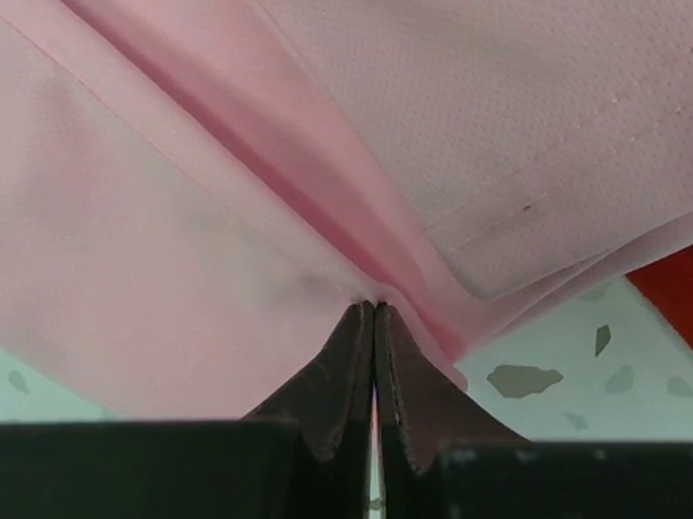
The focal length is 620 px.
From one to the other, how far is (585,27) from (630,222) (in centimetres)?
3.4

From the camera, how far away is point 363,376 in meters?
0.100

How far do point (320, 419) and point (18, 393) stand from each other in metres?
0.158

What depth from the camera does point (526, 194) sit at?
11.6 centimetres

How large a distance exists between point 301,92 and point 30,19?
68mm

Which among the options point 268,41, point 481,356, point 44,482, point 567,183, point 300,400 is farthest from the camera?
point 481,356

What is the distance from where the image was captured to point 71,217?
0.575ft

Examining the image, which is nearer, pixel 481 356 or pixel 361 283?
pixel 361 283

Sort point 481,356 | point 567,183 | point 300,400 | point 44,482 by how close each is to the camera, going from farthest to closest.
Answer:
point 481,356, point 567,183, point 300,400, point 44,482

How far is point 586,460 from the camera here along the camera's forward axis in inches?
1.28

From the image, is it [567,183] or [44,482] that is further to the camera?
[567,183]

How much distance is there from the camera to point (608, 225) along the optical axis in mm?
108

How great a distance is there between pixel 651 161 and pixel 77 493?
0.098m

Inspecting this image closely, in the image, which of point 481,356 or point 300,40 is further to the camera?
point 481,356

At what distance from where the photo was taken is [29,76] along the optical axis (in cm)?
16.1

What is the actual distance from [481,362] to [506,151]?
0.088m

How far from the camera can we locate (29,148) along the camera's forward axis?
168mm

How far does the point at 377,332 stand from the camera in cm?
12.4

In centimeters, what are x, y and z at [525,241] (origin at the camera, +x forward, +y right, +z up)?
(11.8, 3.5, 0.3)

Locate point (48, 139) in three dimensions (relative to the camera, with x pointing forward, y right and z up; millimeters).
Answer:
(167, -79, 32)

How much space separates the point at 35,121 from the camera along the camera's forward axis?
6.50 inches

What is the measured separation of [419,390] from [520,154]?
5.2 cm

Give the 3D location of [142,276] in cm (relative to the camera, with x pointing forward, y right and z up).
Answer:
(18.0, -5.8, -0.5)
